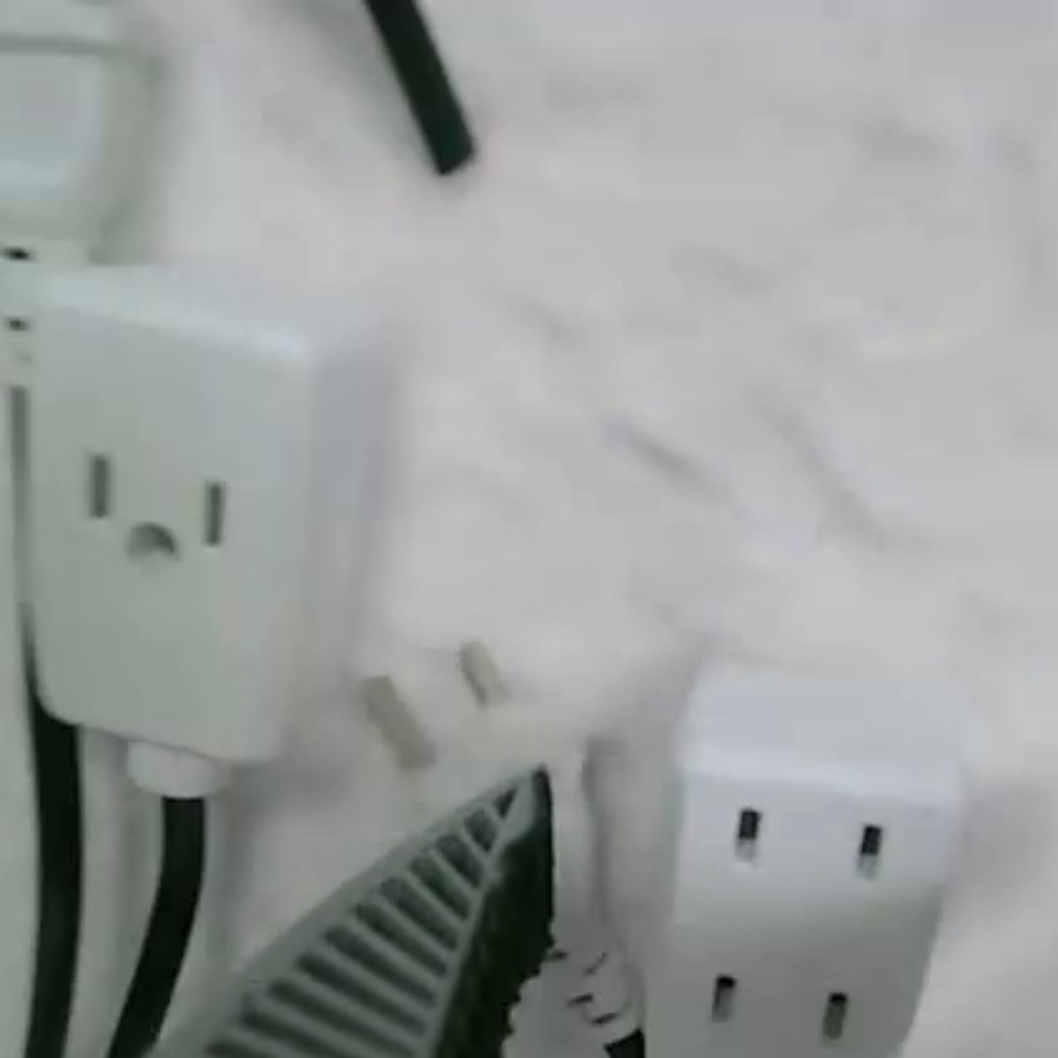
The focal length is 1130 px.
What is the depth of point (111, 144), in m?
0.124
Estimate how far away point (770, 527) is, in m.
0.125
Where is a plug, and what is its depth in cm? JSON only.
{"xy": [818, 790], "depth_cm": 11.4}
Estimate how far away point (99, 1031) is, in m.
0.161
